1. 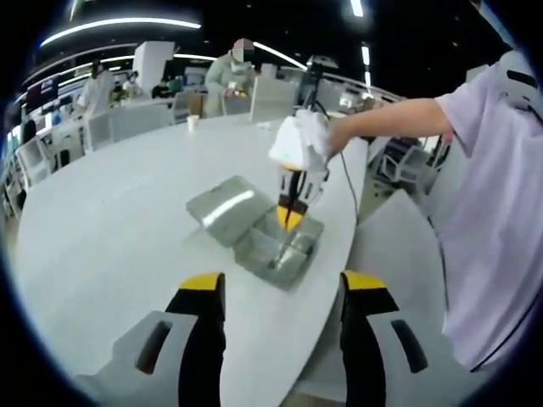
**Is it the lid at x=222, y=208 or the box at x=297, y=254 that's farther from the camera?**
the lid

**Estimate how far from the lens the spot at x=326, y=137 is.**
20 cm

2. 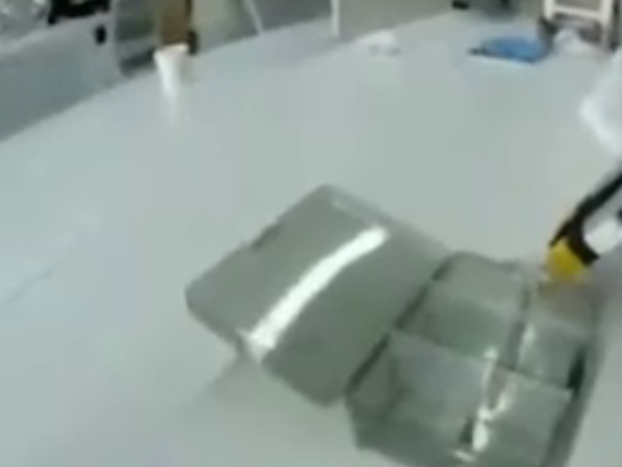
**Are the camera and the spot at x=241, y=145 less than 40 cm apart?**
no

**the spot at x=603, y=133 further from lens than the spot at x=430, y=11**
no

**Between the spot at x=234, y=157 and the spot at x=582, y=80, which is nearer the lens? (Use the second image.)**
the spot at x=234, y=157

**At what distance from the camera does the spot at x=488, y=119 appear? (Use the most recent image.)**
74 cm

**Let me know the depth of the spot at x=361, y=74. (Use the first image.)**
420 cm

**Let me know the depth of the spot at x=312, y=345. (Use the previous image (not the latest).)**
20 cm

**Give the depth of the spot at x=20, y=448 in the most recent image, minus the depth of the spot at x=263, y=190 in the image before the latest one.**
-22 cm

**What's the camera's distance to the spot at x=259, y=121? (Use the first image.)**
134 cm

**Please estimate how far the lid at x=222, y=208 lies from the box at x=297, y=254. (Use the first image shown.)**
17 cm

